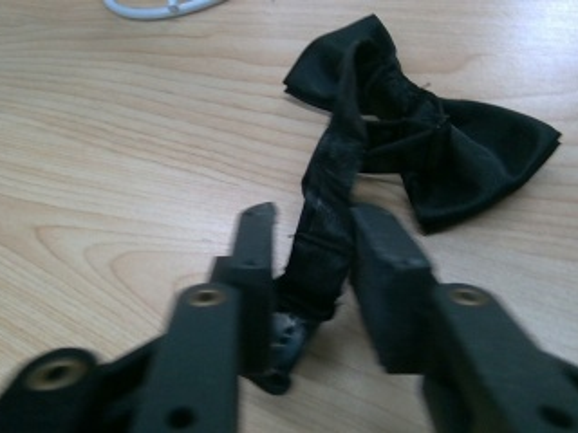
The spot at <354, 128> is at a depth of 0.09 metres.
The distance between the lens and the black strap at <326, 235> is 0.09 metres.
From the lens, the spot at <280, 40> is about 0.19 metres away.
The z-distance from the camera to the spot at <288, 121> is 0.16 metres.
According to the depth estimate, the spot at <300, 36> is 0.19 metres from the camera.
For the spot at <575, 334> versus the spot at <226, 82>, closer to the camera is the spot at <575, 334>.
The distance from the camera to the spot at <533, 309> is 0.11 metres.
